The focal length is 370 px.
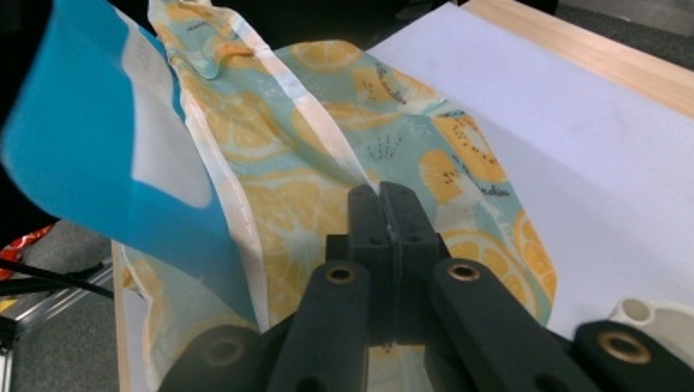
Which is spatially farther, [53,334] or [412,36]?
[53,334]

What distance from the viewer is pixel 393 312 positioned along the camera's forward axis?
8.2cm

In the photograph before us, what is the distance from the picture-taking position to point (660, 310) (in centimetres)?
20.0

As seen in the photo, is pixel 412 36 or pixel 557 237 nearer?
pixel 557 237

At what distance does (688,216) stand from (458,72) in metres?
0.241

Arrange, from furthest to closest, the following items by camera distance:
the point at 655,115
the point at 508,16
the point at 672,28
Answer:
the point at 672,28 > the point at 508,16 > the point at 655,115

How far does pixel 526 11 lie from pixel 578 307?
0.380 m

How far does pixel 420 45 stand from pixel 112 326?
1.289 meters

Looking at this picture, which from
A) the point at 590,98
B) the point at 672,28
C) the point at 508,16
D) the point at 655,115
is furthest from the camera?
the point at 672,28

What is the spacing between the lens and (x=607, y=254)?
25.8cm

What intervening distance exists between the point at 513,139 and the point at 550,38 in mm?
170

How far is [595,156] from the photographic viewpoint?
303 millimetres

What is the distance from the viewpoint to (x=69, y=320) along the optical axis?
1267 millimetres

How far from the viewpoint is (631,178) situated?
0.284m

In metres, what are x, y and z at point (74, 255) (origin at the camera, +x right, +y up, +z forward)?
(-1.061, -0.234, 1.432)

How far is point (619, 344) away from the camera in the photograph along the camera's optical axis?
0.185 ft

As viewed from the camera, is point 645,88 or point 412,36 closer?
point 645,88

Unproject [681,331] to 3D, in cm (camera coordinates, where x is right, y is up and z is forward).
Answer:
(18.4, -7.4, 20.5)

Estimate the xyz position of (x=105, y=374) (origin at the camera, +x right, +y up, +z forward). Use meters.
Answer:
(-0.726, -0.536, 1.109)

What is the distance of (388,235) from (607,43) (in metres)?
0.440

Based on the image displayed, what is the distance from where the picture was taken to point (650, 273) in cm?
24.4

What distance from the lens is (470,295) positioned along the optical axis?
6.4 centimetres

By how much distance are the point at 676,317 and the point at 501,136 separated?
0.190 meters
